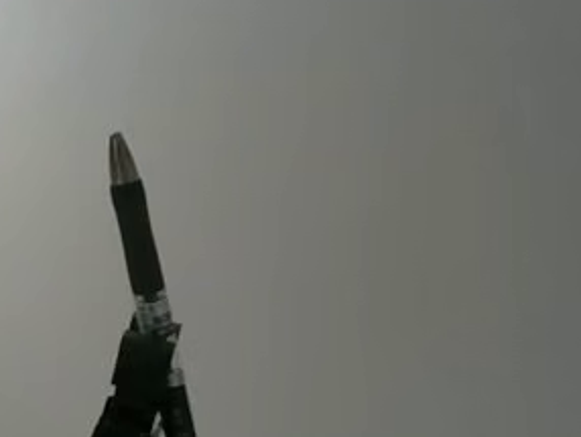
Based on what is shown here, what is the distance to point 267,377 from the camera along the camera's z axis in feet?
1.641

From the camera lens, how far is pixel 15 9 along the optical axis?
0.534 m

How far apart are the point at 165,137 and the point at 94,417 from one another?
0.237 metres

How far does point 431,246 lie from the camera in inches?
16.68

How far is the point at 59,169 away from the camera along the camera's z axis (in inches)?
21.61

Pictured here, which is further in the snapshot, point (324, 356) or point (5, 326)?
point (5, 326)

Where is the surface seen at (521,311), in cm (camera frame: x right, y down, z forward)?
(11.3, 4.7, 40.9)

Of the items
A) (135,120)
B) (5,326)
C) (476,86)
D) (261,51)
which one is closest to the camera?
(476,86)

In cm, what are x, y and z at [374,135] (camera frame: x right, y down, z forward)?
(4.3, -4.3, 42.9)

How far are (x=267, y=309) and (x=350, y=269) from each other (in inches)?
2.58

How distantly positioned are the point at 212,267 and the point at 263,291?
3.8 centimetres

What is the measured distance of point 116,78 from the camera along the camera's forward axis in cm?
50.7

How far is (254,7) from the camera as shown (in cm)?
45.1

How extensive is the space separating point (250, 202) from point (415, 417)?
15.5 cm

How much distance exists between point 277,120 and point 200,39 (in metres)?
0.069

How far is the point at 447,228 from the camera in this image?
0.417m

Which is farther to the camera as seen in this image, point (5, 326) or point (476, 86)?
point (5, 326)

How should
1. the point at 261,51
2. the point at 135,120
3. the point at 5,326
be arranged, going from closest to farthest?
1. the point at 261,51
2. the point at 135,120
3. the point at 5,326

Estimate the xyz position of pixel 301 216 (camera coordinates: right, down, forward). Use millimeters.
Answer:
(5, -1, 461)

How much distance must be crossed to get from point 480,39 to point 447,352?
161 millimetres

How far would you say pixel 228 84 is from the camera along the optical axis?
46.8cm

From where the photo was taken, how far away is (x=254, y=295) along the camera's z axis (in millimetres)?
490

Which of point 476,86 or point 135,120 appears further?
point 135,120
